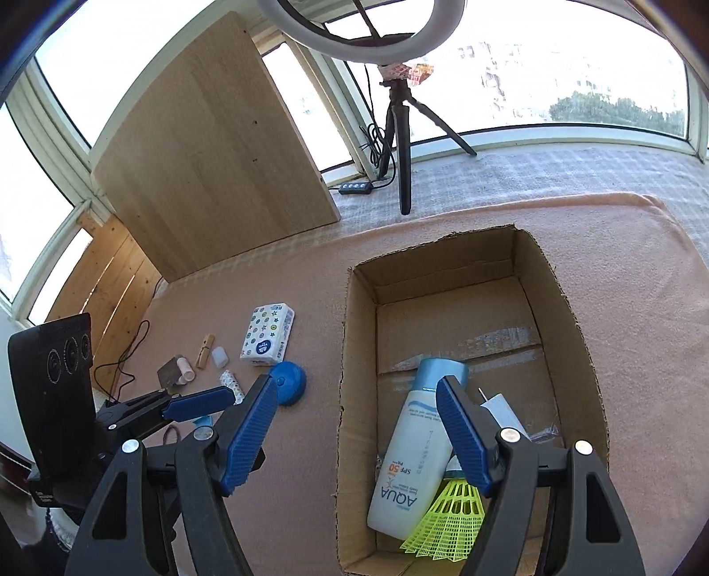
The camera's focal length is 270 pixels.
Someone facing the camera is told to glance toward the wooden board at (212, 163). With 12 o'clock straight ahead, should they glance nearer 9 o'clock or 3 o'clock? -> 3 o'clock
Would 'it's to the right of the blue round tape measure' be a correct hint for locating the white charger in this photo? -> yes
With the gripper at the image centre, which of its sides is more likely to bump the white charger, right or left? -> right
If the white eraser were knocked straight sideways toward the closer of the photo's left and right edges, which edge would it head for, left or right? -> left
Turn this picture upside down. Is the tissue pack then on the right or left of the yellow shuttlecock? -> right
